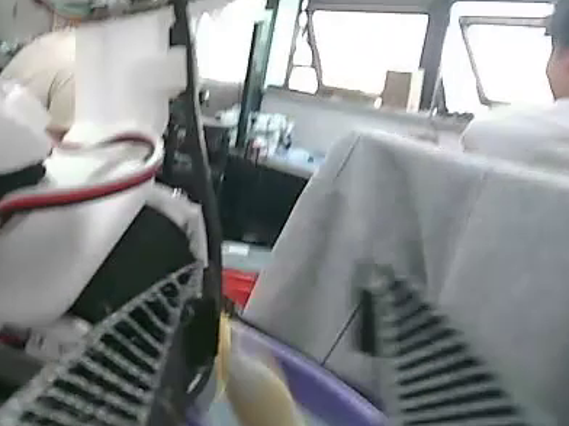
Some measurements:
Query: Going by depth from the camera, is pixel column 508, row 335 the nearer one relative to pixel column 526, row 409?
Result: no
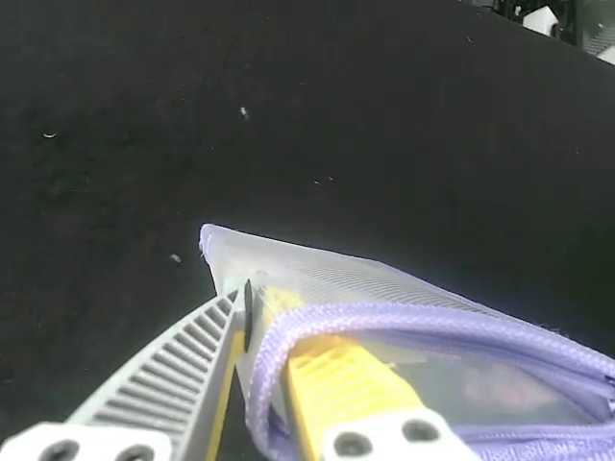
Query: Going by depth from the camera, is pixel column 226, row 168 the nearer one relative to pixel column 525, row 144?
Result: yes
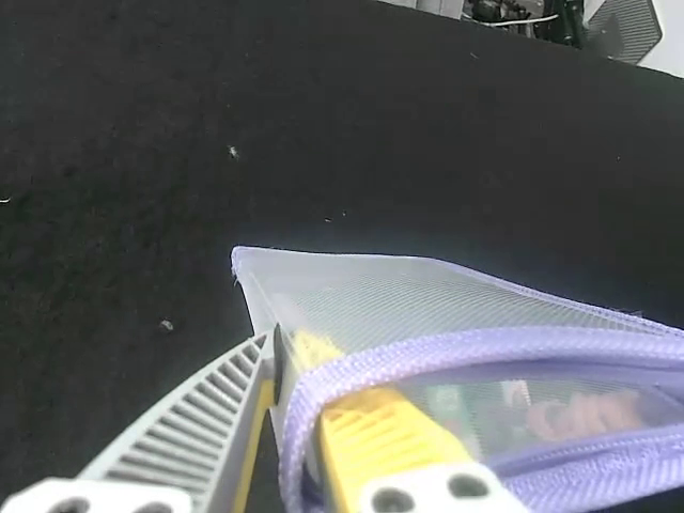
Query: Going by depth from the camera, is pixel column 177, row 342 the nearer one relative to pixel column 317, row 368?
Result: no
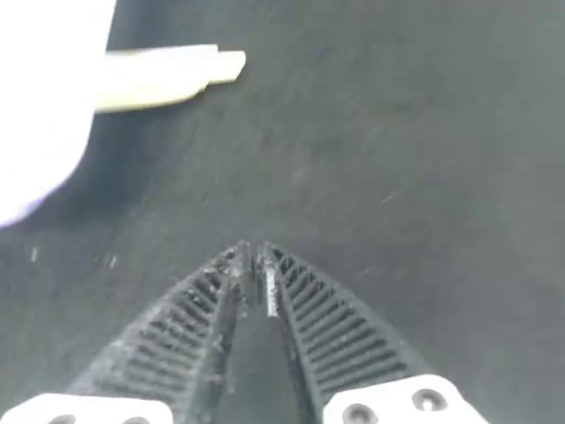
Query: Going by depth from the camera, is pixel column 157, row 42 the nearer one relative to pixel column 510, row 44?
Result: yes
